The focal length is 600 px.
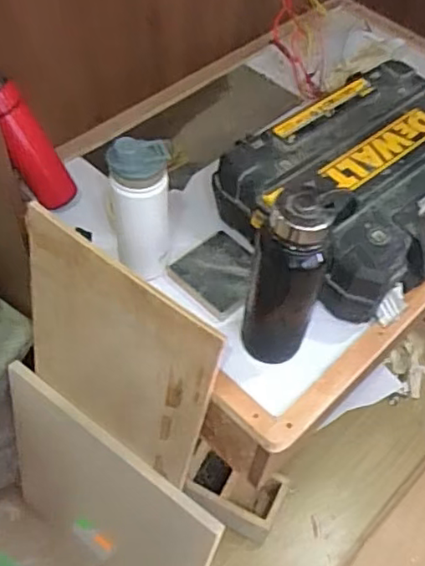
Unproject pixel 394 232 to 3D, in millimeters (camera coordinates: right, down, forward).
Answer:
(241, -65, 791)

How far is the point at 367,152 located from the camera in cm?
88.2

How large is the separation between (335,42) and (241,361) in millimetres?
782

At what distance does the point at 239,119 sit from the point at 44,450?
809mm

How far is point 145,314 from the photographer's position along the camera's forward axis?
752mm

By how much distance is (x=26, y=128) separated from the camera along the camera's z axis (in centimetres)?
86.3

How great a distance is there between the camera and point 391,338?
82.2 centimetres

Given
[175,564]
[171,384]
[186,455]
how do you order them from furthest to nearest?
[175,564] > [186,455] > [171,384]

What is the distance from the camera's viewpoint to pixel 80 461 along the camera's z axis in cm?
128.5

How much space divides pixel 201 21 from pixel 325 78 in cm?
34.4

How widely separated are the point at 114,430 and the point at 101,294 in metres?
0.264

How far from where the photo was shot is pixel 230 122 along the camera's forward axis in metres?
1.125

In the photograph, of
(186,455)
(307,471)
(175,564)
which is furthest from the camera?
(307,471)

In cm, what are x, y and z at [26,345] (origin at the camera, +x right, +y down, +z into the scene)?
(-35.1, 12.0, 113.2)

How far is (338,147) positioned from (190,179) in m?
0.259

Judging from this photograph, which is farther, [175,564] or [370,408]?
[370,408]

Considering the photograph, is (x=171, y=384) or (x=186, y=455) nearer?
(x=171, y=384)

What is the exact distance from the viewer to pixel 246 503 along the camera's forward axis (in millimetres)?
1342

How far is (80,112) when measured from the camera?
1479 mm

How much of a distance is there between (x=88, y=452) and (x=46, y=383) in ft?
1.132

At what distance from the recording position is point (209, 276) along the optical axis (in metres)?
0.864

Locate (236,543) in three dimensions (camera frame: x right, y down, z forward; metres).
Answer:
(0.053, 0.587, 1.316)

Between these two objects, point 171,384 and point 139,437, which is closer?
point 171,384
